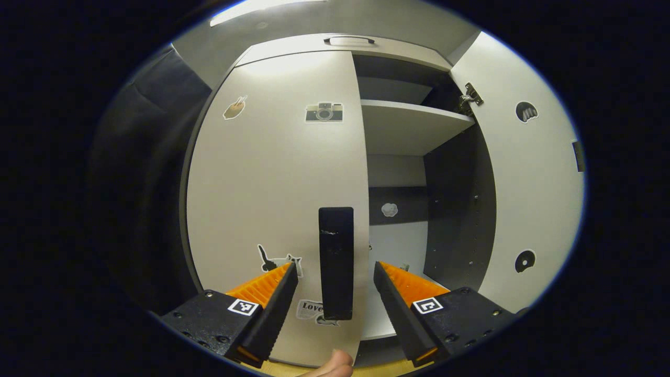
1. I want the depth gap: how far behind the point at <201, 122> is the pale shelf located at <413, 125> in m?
0.09
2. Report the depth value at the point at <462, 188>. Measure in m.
0.29
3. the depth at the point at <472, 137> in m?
0.23
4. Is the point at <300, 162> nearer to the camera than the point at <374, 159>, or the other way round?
point at <300, 162>
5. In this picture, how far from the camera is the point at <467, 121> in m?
0.22
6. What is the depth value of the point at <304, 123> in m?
0.18
